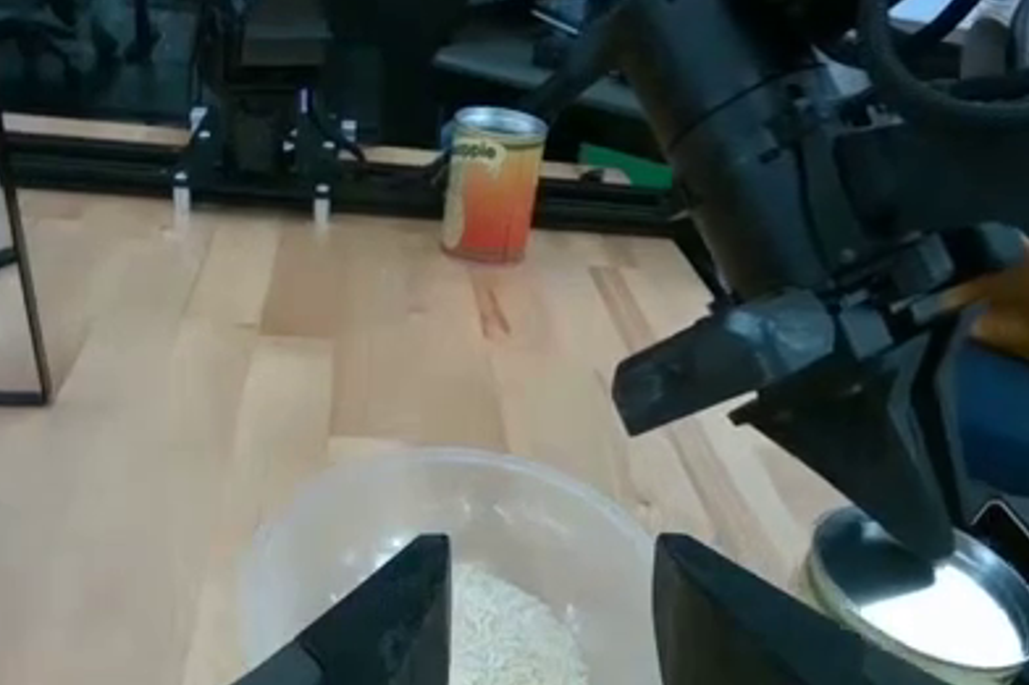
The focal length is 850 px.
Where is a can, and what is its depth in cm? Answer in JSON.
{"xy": [500, 135], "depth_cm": 58.3}
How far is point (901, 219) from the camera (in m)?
0.235
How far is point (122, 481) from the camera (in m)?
0.391
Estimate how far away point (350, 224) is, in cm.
66.5
